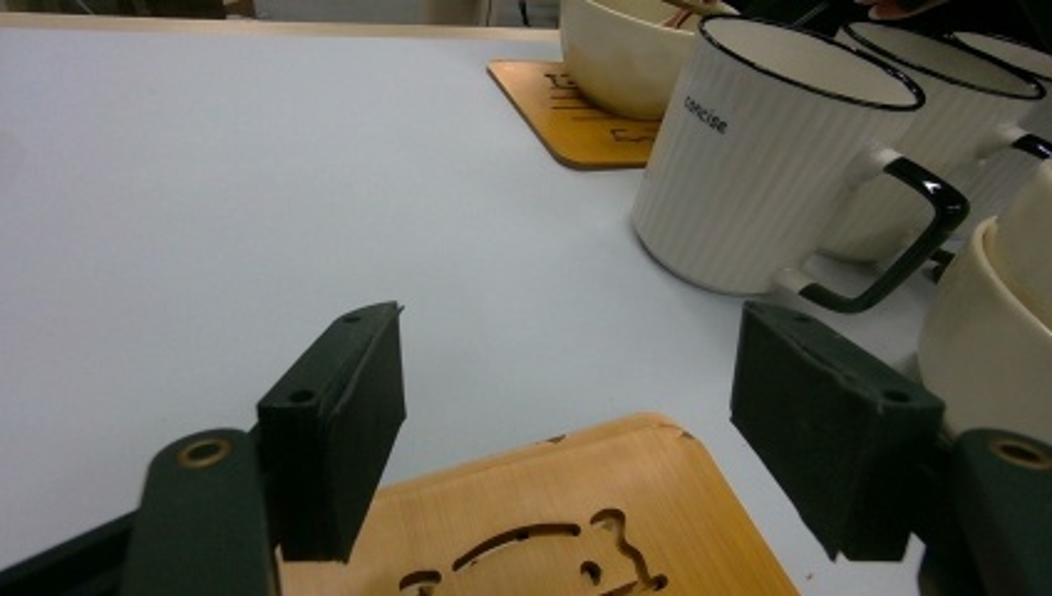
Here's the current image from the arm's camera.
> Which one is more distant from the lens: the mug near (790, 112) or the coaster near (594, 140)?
the coaster
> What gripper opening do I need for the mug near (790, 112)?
about 112 mm
